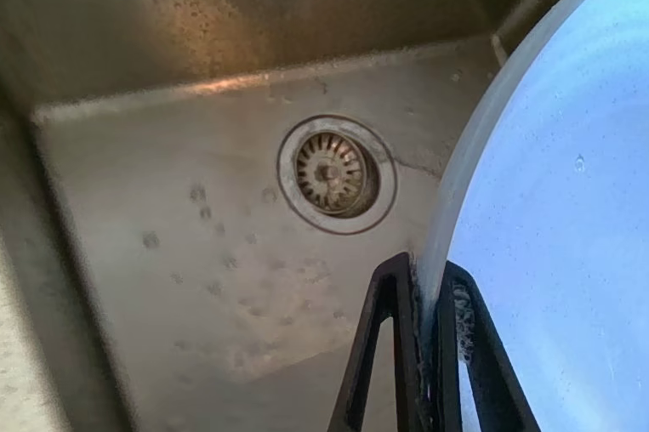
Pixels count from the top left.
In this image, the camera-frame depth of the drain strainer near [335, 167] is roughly 53.6 centimeters.
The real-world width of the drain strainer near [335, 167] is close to 11.8 centimeters.
